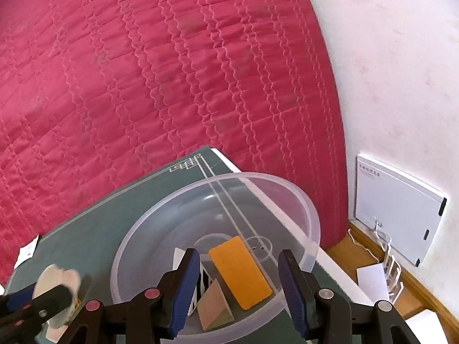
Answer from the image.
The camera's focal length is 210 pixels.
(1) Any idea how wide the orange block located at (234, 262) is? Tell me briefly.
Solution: Around 2.9 cm across.
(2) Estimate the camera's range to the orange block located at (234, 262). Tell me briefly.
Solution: 16.4 cm or so.
